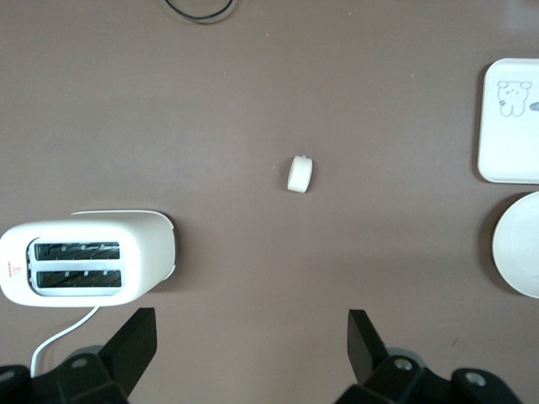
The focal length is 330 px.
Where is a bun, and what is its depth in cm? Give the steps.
Position in the image: (301, 174)
Opposite edges: (296, 192), (304, 156)
Size in the image = sqrt((304 - 296)^2 + (192 - 156)^2) = 37 px
Physical size: about 6.6 cm
Distance = focal length * physical size / size in the image = 330 * 6.6 / 37 = 58.9 cm
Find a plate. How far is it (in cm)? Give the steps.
Position in the image: (520, 243)
Opposite edges: (515, 202), (515, 289)
Size in the image = 289 - 202 = 87 px
Physical size: about 16.3 cm
Distance = focal length * physical size / size in the image = 330 * 16.3 / 87 = 61.8 cm
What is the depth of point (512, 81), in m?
0.582
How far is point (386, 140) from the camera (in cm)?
59.9
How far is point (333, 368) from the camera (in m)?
0.626
